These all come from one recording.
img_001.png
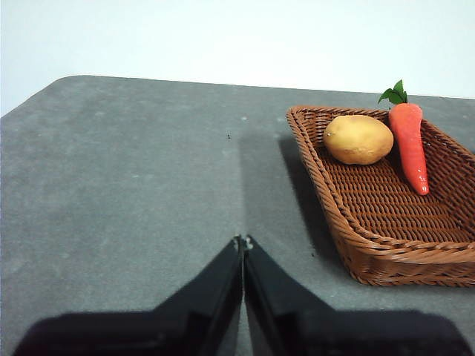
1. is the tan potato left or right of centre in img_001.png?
right
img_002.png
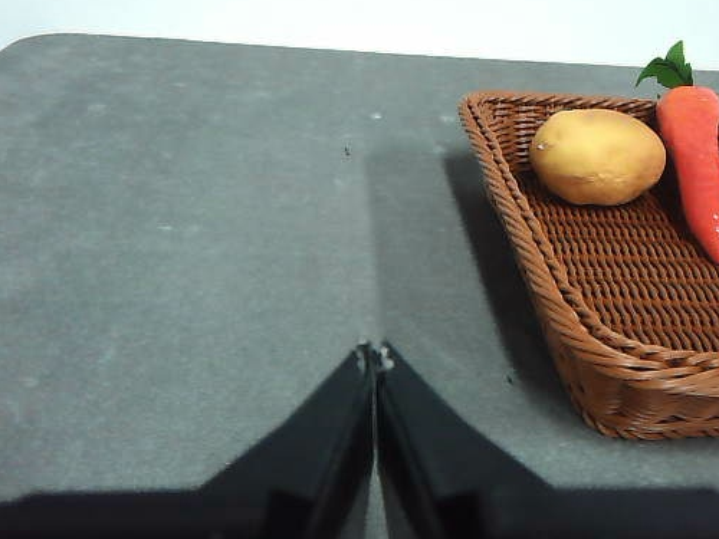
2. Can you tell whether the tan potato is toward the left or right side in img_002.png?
right
